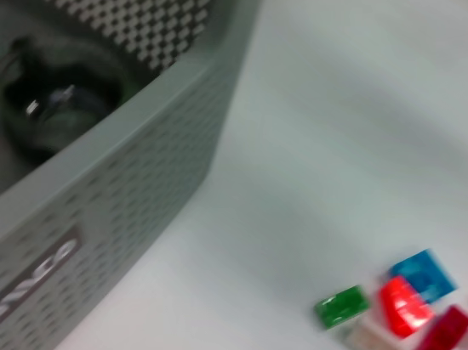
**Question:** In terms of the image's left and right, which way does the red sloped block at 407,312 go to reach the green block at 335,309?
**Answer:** left

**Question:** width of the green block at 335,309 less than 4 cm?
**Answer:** Yes.

